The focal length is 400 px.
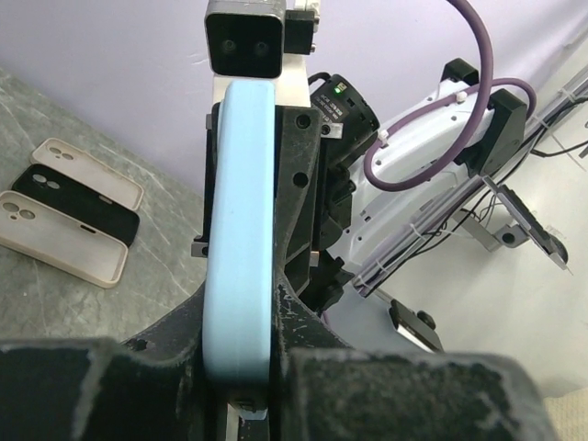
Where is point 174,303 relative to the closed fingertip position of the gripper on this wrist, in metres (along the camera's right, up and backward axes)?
(-0.134, -0.085, -0.337)

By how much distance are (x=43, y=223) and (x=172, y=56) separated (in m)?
0.38

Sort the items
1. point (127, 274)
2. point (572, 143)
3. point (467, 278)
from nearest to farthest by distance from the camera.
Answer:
1. point (127, 274)
2. point (572, 143)
3. point (467, 278)

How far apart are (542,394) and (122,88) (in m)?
1.75

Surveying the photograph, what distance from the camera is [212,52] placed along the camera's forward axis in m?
0.22

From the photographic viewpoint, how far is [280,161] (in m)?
0.21

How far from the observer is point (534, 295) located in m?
1.27

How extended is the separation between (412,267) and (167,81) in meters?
0.81

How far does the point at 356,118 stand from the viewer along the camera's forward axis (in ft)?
0.99

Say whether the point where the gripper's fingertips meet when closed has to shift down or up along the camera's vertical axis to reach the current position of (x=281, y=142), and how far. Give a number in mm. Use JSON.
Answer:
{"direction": "up", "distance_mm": 59}

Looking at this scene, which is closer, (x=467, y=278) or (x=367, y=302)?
(x=367, y=302)

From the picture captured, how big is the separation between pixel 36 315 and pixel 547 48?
92.2 centimetres

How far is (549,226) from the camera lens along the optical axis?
112.5 cm

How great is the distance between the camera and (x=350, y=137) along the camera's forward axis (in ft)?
1.01

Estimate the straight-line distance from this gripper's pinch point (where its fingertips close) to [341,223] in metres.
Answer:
0.24

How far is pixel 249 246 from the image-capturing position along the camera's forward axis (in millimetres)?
74

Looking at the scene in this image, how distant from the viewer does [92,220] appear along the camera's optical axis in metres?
0.48

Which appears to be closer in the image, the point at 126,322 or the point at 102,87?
the point at 126,322

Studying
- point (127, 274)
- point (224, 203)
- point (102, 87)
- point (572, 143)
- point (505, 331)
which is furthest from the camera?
point (505, 331)

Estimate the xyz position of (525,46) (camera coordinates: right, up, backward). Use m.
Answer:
(0.428, 0.323, -0.761)

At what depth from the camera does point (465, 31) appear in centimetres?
70.1

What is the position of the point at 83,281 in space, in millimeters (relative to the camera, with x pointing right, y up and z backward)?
(-230, -67, -416)

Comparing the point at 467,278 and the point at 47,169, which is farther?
the point at 467,278

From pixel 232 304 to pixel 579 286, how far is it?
1.51m

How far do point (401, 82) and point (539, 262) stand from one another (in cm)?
79.7

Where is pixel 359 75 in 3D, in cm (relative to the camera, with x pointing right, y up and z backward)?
(11.6, 25.7, -71.4)

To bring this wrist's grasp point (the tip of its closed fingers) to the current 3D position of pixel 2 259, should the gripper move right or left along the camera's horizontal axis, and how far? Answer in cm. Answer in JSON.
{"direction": "left", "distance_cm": 27.1}
